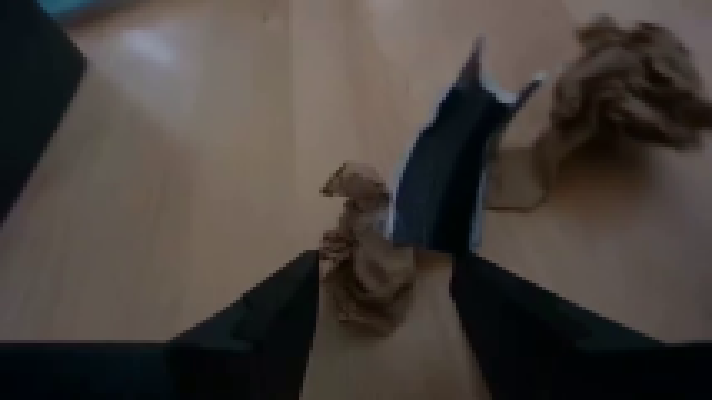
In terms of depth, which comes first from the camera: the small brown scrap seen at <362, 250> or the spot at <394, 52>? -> The small brown scrap seen at <362, 250>, by the look of it.
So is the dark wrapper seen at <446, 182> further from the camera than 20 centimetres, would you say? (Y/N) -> N
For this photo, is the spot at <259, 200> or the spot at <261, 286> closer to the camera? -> It's the spot at <261, 286>.
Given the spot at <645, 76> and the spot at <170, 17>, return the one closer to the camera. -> Pretty sure it's the spot at <645, 76>.
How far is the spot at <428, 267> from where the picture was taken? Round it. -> I'd say 11 centimetres.
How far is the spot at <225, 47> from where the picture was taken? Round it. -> It's roughly 19 centimetres from the lens.
